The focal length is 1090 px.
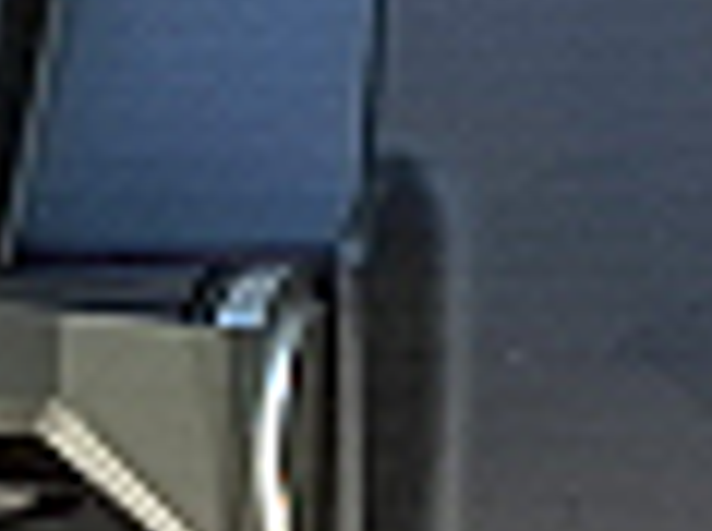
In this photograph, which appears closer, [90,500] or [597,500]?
[90,500]

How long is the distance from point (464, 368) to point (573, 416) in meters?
0.041

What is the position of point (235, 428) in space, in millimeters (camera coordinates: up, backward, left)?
(-52, -343, 39)

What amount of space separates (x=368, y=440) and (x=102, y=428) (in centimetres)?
12.8

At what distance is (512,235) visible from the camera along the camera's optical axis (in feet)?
1.316

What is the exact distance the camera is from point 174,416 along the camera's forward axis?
316 millimetres

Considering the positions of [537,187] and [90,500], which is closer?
[90,500]

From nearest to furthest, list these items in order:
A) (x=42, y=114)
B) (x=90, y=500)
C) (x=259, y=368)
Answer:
1. (x=90, y=500)
2. (x=259, y=368)
3. (x=42, y=114)

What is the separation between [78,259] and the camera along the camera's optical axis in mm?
473

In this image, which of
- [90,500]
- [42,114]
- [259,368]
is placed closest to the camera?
[90,500]

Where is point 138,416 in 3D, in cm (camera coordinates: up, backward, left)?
(-4.3, -30.0, 6.1)

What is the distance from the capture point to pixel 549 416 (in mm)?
387

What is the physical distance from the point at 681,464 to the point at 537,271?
0.082m

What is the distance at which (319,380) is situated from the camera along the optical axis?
0.377 metres

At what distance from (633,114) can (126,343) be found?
0.207 meters

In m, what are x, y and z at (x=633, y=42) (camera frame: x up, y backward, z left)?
(0.081, -0.407, -0.100)

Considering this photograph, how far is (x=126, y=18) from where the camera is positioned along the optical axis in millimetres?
504

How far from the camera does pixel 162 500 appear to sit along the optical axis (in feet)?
1.022

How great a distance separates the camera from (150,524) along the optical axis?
312 millimetres

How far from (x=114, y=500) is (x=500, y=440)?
0.490 feet

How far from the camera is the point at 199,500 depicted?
327 mm

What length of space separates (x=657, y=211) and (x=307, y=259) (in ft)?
0.412
